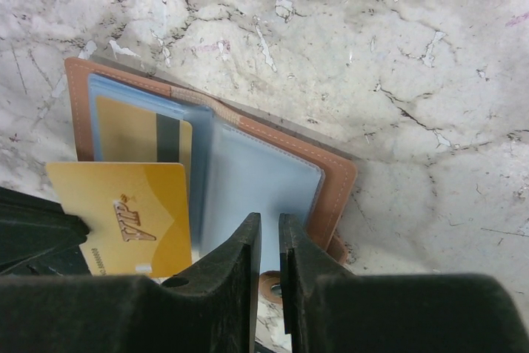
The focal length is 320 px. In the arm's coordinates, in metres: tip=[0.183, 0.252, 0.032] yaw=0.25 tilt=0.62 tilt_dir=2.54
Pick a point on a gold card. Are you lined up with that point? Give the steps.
Gold card: pixel (127, 198)
Where the gripper would land, going straight down: (279, 211)
Gap right in the picture ≈ -0.061 m
Gap up in the picture ≈ 0.010 m
Picture right, in the arm's axes = (cos(yaw), sin(yaw)) = (cos(0.25), sin(0.25)) = (0.969, 0.247)
Picture up, in the arm's axes = (-sin(yaw), cos(yaw)) = (-0.247, 0.969)
Move = gap right · picture right + gap up · picture up = -0.061 · (0.969, 0.247) + 0.010 · (-0.247, 0.969) = (-0.062, -0.005) m
Target = tip + move = (0.183, 0.252) + (-0.062, -0.005) = (0.121, 0.247) m
Length of the move = √((-0.062)² + (-0.005)²) = 0.062 m
Lined up (within 0.02 m)? 0.062 ≥ 0.02, so no
